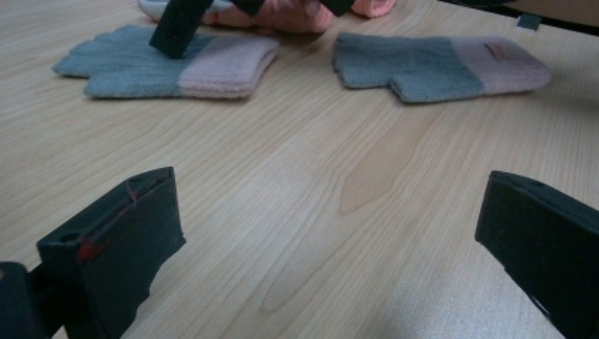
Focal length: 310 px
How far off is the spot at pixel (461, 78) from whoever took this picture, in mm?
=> 231 mm
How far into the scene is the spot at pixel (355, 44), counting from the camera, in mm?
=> 272 mm
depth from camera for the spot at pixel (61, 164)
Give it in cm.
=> 16.7 cm
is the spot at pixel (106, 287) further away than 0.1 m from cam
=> no
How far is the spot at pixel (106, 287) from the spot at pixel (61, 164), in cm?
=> 14.4 cm
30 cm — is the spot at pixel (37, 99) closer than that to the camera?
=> yes
